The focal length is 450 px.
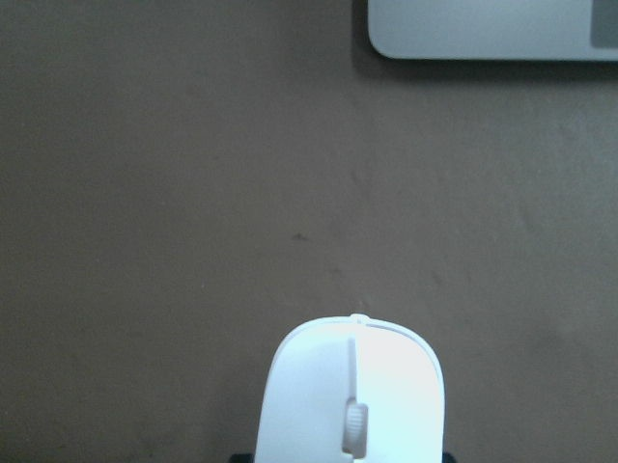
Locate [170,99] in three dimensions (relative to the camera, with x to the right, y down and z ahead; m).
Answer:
(-0.057, -0.055, 0.185)

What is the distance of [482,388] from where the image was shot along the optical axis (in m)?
0.204

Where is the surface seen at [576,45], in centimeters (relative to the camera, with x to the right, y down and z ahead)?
(11.2, -7.9, 18.6)

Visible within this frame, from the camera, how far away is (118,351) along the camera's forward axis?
19.3 centimetres

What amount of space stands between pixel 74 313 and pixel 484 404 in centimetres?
18.5

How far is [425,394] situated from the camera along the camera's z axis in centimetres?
13.1

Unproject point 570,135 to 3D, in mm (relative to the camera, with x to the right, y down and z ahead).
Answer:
(113, -43, 195)

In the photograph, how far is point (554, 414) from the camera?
20.7 centimetres

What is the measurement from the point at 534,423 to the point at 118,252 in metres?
0.202

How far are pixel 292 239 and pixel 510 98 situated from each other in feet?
0.365

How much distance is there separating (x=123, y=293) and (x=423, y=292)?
13.0 cm

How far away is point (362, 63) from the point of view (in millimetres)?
187

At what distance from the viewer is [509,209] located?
0.197 metres

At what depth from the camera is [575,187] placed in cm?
19.8

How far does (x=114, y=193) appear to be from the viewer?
0.187 m

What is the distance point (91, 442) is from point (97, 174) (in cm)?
11.7

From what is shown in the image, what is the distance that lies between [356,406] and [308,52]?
13.8 centimetres

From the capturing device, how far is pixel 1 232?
0.611 ft
